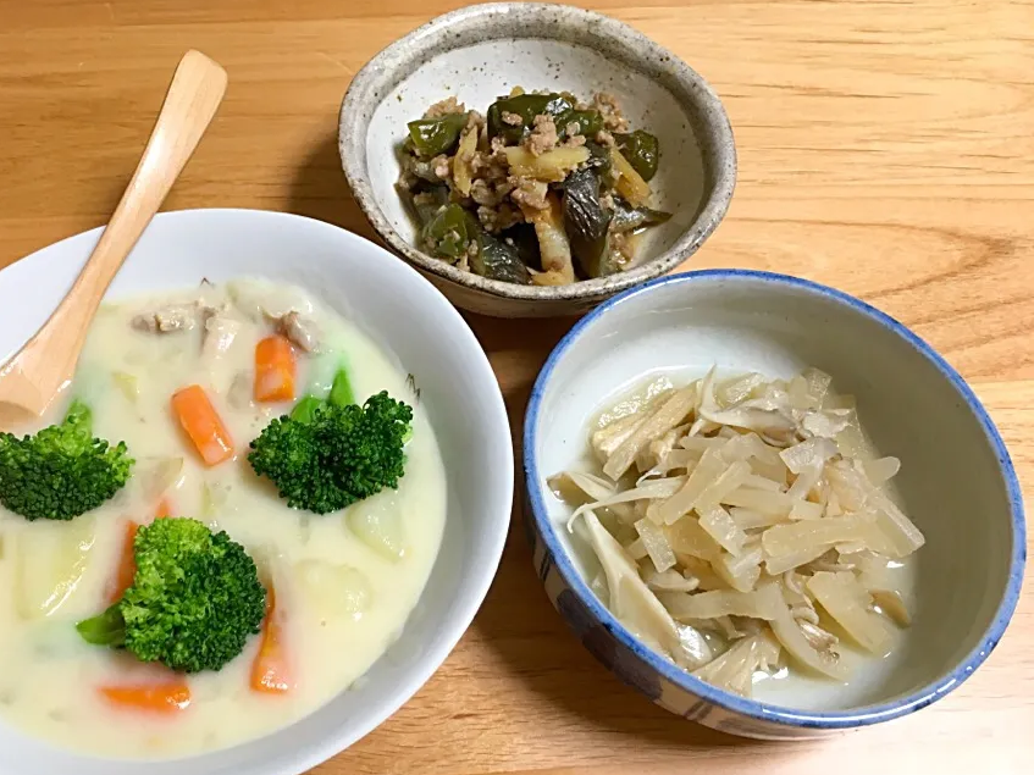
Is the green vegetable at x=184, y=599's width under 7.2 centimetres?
yep

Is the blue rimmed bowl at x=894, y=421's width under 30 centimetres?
yep

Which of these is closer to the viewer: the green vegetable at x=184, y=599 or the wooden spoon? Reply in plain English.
The green vegetable sits closer.

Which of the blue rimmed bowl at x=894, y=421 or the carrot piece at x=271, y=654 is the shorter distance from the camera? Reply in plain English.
The closer one is the carrot piece.

